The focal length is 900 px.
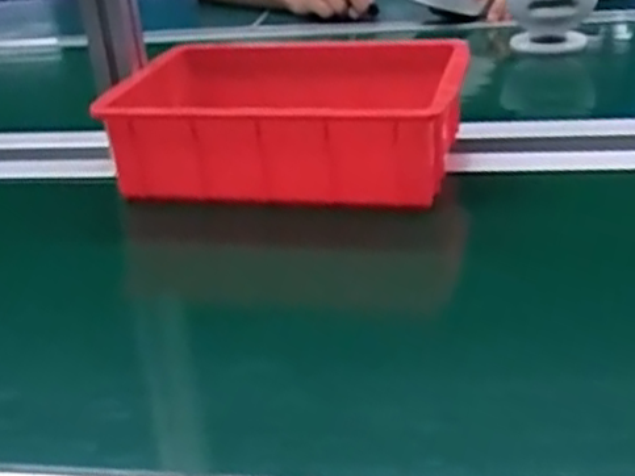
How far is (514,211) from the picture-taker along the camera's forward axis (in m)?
1.154

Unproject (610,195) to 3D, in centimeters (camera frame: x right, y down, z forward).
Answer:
(38.6, -5.6, 118.0)

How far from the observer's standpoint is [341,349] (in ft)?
3.435

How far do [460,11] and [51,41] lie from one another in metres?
0.653

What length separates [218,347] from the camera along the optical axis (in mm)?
1023

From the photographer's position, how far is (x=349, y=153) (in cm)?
66.0

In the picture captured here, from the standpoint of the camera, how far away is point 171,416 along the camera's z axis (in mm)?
1057

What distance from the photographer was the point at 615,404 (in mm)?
1215

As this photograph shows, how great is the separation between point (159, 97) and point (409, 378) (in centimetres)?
50.8

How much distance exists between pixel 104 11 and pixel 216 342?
402mm

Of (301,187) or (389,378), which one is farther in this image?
(389,378)

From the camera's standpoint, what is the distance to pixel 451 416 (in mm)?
1128

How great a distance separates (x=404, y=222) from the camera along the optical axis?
98.9cm

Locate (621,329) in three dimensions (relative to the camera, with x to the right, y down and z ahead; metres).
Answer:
(0.408, 0.123, 1.205)

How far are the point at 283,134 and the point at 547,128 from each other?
316mm

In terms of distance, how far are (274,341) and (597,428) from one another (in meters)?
0.470

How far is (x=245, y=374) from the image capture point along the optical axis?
3.519 ft

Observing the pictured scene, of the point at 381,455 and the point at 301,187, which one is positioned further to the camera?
the point at 381,455

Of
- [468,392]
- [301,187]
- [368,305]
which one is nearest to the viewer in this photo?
[301,187]

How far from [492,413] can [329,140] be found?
616mm

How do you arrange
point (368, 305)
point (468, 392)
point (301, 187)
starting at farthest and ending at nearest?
point (468, 392)
point (368, 305)
point (301, 187)

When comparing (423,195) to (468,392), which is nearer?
(423,195)

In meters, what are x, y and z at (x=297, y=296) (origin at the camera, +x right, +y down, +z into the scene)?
(-0.022, 0.065, 0.996)
